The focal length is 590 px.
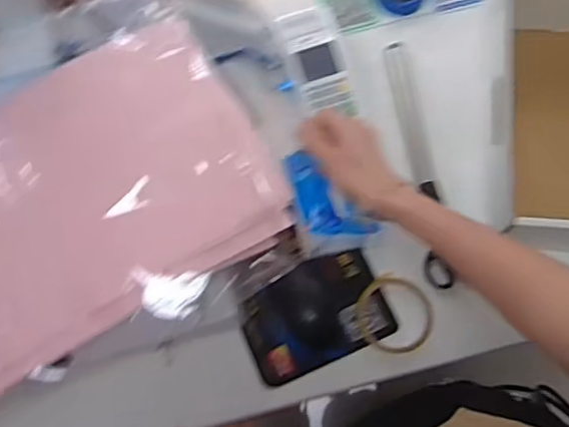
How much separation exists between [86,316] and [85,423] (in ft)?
1.130

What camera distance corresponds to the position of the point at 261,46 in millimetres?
787

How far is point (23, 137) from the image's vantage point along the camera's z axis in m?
0.578

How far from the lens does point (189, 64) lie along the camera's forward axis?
22.80 inches

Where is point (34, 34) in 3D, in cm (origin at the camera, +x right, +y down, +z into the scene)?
(-25.5, -18.3, 62.0)

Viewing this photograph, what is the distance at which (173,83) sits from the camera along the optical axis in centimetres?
57.4

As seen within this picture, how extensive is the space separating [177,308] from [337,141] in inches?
8.11

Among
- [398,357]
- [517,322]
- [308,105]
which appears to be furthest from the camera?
[308,105]

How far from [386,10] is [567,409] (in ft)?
1.788

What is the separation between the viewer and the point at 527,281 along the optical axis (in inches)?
17.04

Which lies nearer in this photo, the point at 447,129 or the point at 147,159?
the point at 147,159

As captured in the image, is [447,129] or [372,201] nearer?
[372,201]

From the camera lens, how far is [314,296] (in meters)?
0.685

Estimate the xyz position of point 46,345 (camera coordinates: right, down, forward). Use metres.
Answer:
(-0.202, 0.112, 0.516)

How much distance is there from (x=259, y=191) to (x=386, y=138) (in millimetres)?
264

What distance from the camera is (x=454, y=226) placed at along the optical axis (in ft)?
1.557

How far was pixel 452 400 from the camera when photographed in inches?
22.30

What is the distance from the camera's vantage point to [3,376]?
1.673 ft

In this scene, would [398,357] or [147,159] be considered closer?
[147,159]

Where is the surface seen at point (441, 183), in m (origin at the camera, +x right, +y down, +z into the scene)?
(0.192, -0.036, 0.717)

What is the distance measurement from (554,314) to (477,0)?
0.540 m

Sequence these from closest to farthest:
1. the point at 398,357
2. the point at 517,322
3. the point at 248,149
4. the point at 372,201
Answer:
the point at 517,322 → the point at 372,201 → the point at 248,149 → the point at 398,357

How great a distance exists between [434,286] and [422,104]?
9.36 inches
